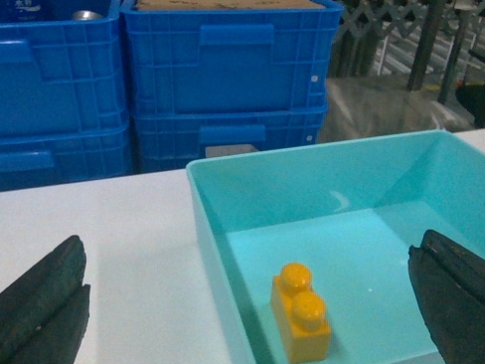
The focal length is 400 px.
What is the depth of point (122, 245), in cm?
45.2
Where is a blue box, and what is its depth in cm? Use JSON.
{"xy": [239, 60], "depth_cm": 59.4}
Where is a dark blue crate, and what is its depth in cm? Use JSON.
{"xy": [172, 140], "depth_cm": 64.5}
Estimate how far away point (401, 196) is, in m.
0.506
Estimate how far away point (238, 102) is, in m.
0.631
